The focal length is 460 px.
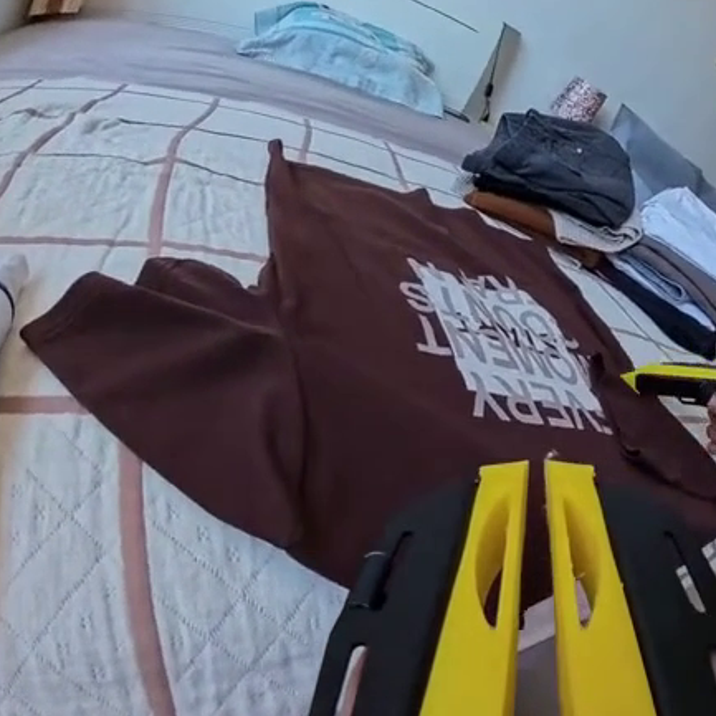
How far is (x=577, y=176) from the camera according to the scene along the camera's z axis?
0.776 m

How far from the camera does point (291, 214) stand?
0.507 m

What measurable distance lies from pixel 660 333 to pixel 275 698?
33.37 inches

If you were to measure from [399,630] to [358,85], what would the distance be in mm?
1850

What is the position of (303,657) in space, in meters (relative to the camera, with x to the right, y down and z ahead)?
(-0.036, 0.142, 0.202)

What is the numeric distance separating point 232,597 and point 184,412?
0.330 ft

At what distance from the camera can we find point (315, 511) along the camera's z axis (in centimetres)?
23.2

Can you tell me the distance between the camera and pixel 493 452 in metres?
0.315

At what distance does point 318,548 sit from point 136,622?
0.095m

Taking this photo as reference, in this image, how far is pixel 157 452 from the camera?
0.769 ft

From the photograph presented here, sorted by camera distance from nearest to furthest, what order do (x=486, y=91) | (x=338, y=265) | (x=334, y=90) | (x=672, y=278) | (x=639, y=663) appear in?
(x=639, y=663)
(x=338, y=265)
(x=672, y=278)
(x=334, y=90)
(x=486, y=91)

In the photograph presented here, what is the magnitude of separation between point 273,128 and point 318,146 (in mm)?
89

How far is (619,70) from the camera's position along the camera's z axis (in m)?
2.149

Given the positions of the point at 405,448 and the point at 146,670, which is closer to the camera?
the point at 146,670

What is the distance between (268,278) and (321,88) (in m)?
1.237

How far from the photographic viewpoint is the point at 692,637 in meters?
0.052

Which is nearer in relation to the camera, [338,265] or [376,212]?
[338,265]

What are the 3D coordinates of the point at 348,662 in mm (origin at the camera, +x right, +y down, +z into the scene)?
(-5, 50, 68)

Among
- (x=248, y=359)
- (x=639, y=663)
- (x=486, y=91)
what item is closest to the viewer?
(x=639, y=663)

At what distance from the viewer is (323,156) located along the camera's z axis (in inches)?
29.68

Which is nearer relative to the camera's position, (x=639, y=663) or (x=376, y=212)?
(x=639, y=663)

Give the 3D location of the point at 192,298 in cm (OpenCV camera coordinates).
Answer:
(-11.3, -4.3, 32.0)

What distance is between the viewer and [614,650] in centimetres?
5.6
